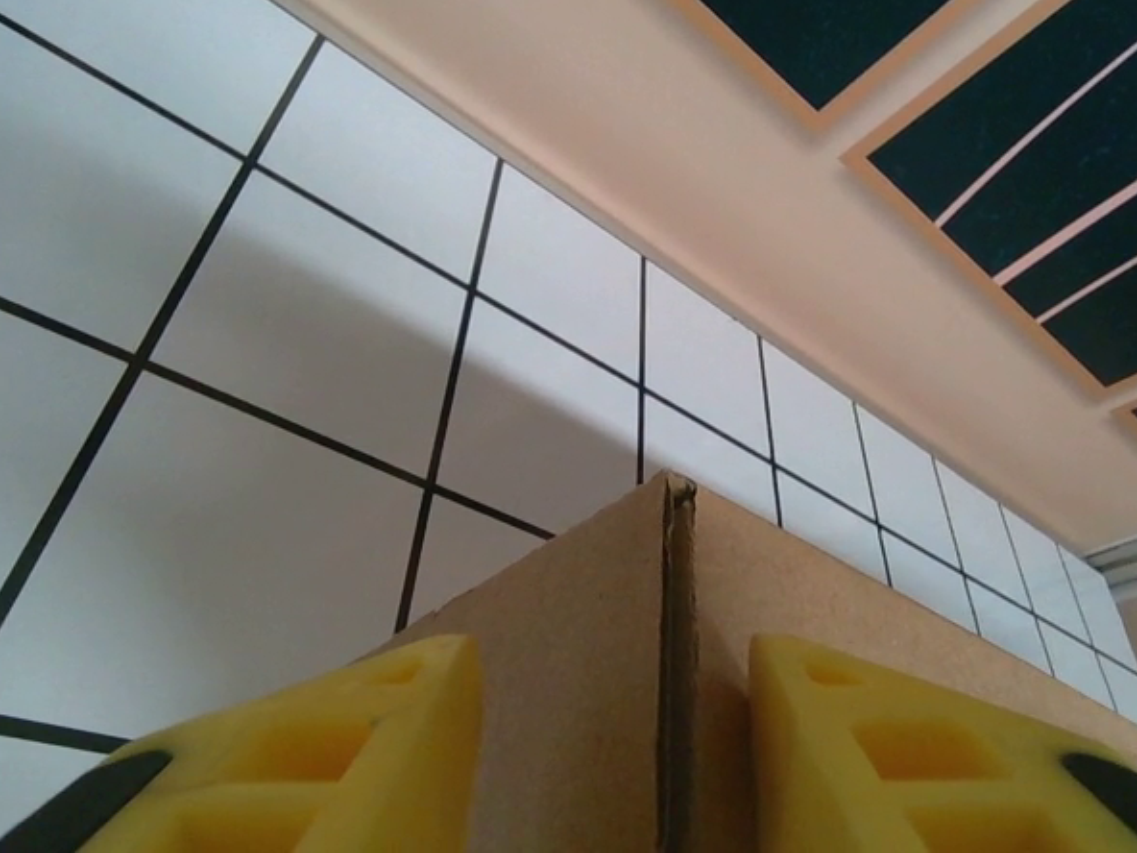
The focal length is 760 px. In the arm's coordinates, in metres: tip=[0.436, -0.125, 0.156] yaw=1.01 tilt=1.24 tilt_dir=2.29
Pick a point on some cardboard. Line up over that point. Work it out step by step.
Cardboard: pixel (615, 633)
Going straight down, the gripper lands at: (608, 673)
Offset right in the image ≈ 0.002 m
Offset up in the image ≈ 0.006 m
Image right, in the arm's axes = (cos(yaw), sin(yaw)) = (cos(1.01), sin(1.01)) = (0.532, 0.847)
Image up, in the arm's axes = (-sin(yaw), cos(yaw)) = (-0.847, 0.532)
Move = offset right × image right + offset up × image up = 0.002 × (0.532, 0.847) + 0.006 × (-0.847, 0.532) = (-0.004, 0.005) m
New position = tip + move = (0.436, -0.125) + (-0.004, 0.005) = (0.432, -0.120) m
Distance to move = √((-0.004)² + 0.005²) = 0.006 m
Lined up before moving (within 0.02 m)? 0.006 < 0.02, so yes
